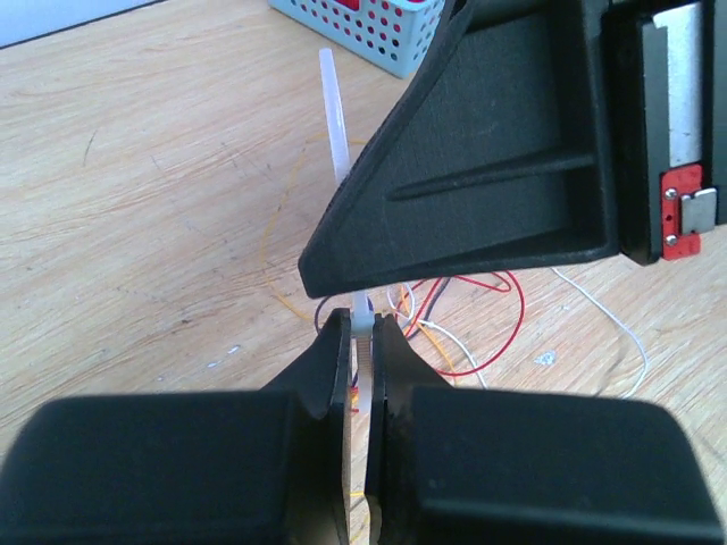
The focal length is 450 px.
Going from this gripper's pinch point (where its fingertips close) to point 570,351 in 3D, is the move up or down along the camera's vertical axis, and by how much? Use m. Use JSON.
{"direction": "down", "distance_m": 0.039}

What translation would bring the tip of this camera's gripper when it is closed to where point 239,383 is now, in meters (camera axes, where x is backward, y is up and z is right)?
(-0.146, -0.055, -0.077)

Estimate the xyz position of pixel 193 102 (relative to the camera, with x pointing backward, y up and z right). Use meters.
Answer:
(-0.419, 0.162, -0.162)

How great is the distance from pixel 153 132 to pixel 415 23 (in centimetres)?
25.4

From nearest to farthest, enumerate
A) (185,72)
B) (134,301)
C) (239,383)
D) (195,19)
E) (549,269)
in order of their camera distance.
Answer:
(239,383) < (134,301) < (549,269) < (185,72) < (195,19)

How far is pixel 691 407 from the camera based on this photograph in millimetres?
312

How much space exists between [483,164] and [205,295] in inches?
10.30

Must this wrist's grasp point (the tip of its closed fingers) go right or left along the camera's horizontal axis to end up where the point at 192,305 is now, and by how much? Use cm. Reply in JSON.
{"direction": "left", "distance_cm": 11.7}

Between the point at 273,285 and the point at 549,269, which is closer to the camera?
the point at 273,285

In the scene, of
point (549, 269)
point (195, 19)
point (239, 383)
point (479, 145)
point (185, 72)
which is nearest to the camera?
point (479, 145)

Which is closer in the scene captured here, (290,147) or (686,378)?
(686,378)

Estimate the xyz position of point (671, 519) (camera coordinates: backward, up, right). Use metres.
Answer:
(-0.028, -0.016, 0.020)

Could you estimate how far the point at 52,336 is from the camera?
0.300m

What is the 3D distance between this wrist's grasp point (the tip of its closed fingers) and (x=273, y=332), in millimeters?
176

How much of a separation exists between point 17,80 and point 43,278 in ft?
0.750

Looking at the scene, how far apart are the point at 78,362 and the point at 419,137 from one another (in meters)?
0.289

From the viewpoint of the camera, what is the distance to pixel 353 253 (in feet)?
0.400

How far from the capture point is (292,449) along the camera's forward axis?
1.43 inches

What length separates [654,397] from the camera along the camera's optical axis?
0.313 metres

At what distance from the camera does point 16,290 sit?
0.315 meters

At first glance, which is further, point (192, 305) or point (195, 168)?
point (195, 168)

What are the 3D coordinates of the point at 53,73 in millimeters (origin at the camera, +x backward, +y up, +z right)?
(-422, 192, -298)

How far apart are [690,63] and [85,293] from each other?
0.356 metres

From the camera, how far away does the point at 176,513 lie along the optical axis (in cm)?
2.9

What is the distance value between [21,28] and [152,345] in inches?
15.95

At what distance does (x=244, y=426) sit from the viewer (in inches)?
1.28

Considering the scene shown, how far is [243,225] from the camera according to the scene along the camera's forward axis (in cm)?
35.6
